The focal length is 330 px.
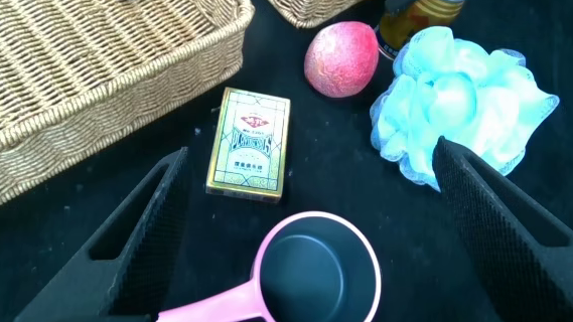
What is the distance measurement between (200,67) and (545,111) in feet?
0.917

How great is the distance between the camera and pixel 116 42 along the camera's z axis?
0.296 m

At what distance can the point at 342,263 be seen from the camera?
26.3 centimetres

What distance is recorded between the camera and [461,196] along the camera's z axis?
0.103 metres

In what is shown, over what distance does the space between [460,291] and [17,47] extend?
0.436m

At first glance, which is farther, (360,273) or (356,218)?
(356,218)

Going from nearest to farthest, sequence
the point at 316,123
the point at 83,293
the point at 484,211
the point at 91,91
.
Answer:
the point at 83,293 → the point at 484,211 → the point at 91,91 → the point at 316,123

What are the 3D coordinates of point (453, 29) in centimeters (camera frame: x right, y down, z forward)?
(22.3, -17.5, 43.1)

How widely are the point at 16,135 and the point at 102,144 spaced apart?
69 mm

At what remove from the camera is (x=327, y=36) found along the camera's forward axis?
0.962 feet

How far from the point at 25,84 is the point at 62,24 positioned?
67 millimetres

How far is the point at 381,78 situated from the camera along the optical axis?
0.364 meters

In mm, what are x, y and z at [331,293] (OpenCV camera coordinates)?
(36, 106, 258)

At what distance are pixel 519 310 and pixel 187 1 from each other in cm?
35.9

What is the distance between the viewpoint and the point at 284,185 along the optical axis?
28.7 centimetres

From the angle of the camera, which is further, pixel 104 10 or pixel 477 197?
pixel 104 10

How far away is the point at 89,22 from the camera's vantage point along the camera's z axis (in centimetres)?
29.8

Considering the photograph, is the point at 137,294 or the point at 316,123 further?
the point at 316,123

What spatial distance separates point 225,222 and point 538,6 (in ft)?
1.876

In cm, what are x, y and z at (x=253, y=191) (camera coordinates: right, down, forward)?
(-2.6, 2.4, 25.9)

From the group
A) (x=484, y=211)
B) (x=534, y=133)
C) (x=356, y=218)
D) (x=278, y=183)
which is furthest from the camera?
(x=534, y=133)

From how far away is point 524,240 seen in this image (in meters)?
0.076

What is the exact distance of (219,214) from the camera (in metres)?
0.264
